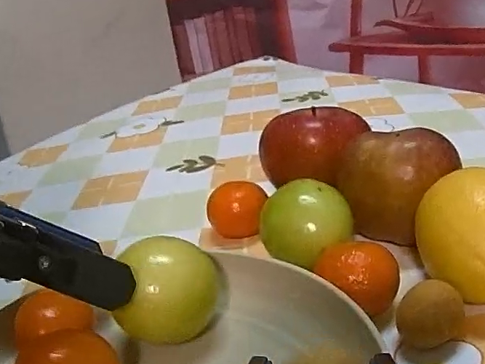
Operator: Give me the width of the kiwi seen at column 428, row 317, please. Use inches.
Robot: Something like 1.1 inches.
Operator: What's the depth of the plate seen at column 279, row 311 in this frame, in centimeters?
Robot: Close to 23.2 centimeters.
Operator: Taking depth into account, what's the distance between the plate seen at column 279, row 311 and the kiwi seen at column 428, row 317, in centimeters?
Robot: Somewhere around 6.4 centimeters.
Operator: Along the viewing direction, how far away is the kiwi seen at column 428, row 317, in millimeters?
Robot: It's about 209 millimeters away.
